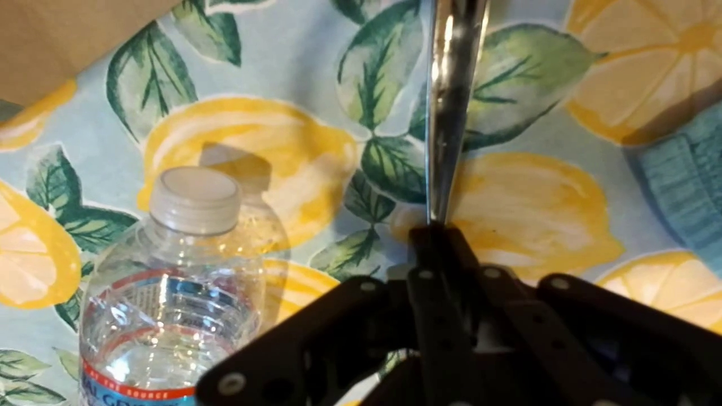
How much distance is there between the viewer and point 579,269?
0.172 m

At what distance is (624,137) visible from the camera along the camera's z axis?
0.472 feet

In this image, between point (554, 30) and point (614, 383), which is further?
point (554, 30)

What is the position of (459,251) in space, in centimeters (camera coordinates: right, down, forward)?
(3.4, 1.6, 14.6)

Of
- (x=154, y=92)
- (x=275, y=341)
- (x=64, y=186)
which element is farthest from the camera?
(x=64, y=186)

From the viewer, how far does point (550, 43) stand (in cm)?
13.2

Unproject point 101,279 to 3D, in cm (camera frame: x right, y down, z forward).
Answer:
(-8.6, 2.4, 13.6)

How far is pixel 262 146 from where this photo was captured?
153 millimetres

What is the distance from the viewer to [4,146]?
168 millimetres

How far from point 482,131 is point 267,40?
0.079 metres

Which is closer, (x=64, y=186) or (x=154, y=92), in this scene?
(x=154, y=92)

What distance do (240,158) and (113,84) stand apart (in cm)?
5.1

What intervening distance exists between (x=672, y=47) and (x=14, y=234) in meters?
0.271

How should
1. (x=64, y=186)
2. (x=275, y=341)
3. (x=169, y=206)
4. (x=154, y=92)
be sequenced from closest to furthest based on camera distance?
(x=275, y=341) → (x=169, y=206) → (x=154, y=92) → (x=64, y=186)

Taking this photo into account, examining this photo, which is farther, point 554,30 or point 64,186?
point 64,186

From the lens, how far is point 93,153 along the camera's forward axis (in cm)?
16.4

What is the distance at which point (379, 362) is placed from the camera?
0.123 meters

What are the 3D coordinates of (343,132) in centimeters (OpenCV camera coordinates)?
(-0.7, -2.6, 14.7)

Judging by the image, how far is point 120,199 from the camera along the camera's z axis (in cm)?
17.4

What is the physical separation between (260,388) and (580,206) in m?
0.133

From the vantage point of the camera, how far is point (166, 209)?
12.7 centimetres

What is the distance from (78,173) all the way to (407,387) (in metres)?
0.160

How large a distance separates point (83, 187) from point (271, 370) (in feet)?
0.447
